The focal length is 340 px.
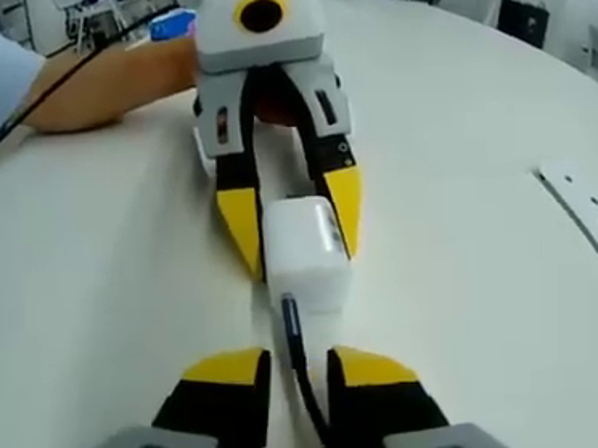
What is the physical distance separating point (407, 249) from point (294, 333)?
0.10 meters

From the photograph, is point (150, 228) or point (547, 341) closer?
point (547, 341)

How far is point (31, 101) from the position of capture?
0.928 feet

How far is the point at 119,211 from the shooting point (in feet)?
0.73

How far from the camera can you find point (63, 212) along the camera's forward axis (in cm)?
22.3

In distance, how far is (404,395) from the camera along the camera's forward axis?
0.255ft

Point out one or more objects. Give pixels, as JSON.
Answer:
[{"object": "black Type-C cable", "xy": [301, 382]}]

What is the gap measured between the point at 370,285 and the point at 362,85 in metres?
0.31

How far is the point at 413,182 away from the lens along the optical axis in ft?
0.80

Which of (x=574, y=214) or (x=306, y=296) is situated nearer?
(x=306, y=296)

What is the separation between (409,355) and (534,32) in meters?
2.80

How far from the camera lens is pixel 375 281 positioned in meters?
0.18

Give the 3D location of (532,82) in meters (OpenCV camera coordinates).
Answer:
(0.434, -0.254, 0.476)

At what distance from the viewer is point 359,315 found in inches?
6.41

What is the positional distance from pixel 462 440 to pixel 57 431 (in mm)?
165

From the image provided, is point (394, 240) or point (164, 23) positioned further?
point (164, 23)

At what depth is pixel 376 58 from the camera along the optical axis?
503mm

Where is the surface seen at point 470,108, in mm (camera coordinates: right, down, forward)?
(207, -137, 354)
